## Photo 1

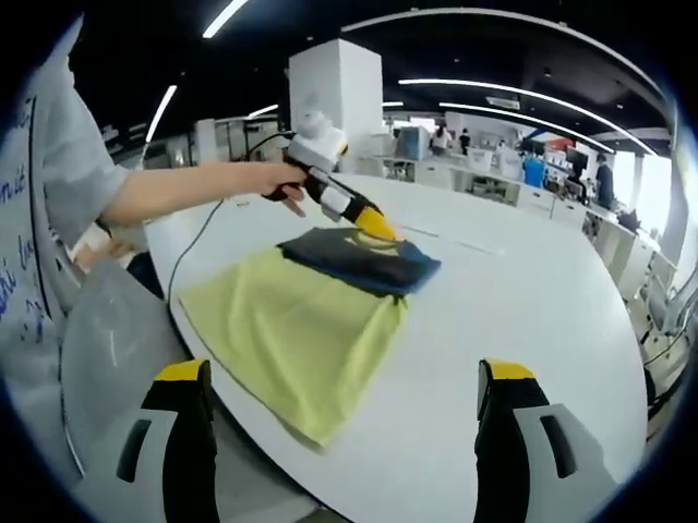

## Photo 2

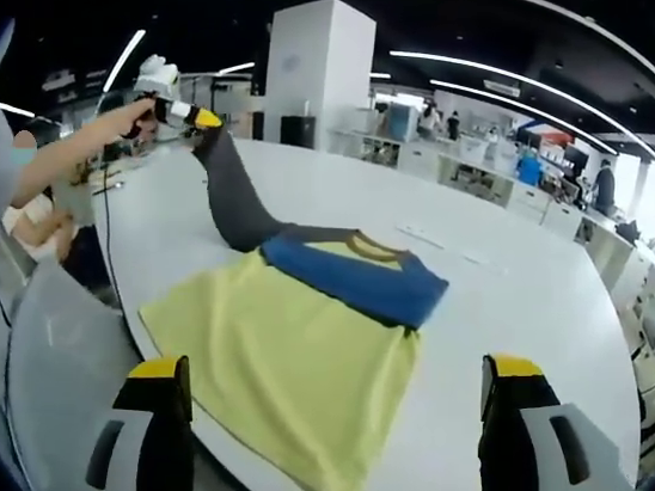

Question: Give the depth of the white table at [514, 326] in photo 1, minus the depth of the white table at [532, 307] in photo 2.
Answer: -3.6 inches

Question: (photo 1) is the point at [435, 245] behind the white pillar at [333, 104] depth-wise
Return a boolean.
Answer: false

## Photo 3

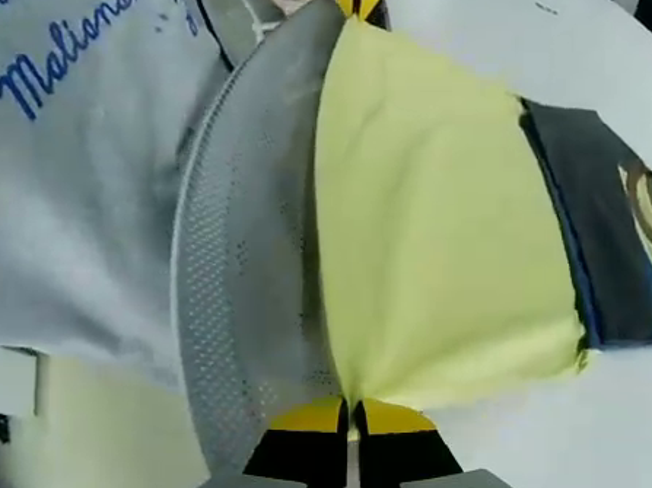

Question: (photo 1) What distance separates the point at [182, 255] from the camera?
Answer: 20.5 inches

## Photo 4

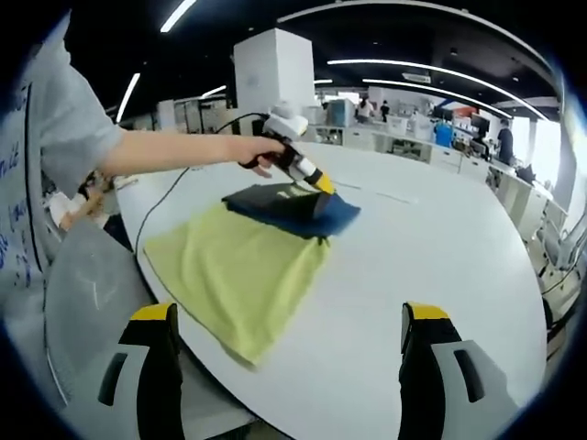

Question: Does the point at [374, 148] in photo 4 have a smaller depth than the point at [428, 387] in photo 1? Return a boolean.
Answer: false

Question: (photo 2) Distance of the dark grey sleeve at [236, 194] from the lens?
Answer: 17.3 inches

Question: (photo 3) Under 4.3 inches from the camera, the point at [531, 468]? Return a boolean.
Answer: false

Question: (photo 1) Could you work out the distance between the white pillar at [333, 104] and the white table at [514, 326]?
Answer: 126.5 inches

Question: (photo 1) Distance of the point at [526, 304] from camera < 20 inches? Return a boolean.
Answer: true

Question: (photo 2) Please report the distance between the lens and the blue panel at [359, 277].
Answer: 16.6 inches

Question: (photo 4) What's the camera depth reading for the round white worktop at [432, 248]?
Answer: 12.0 inches

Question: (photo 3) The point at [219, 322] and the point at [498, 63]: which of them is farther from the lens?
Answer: the point at [498, 63]

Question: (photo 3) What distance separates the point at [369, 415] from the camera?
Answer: 3.6 inches

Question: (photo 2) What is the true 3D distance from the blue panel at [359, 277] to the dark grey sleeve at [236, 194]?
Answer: 10.6 inches

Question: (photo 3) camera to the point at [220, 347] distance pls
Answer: 5.1 inches

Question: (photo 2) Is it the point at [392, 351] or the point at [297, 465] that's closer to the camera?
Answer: the point at [297, 465]

